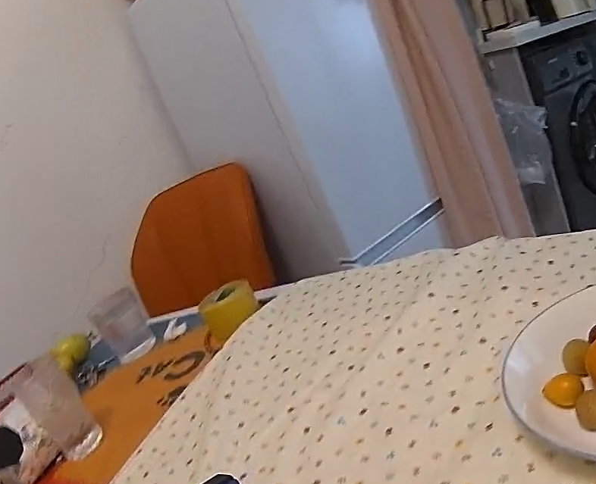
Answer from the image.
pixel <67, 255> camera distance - 145.1 centimeters
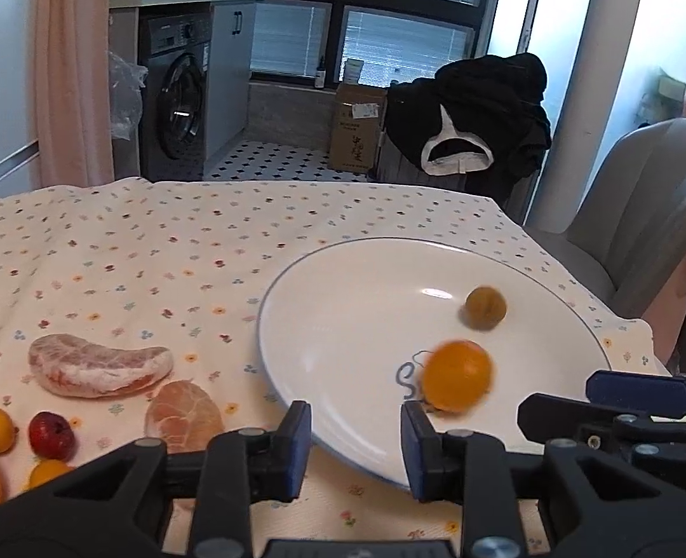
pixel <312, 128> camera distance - 266.8 centimeters
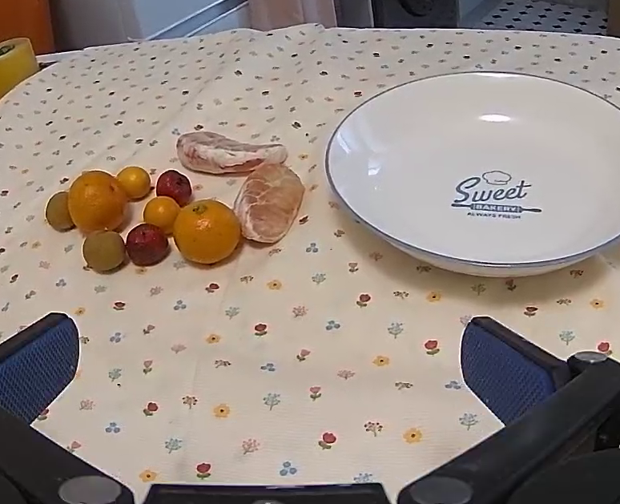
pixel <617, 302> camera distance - 28.6 centimeters
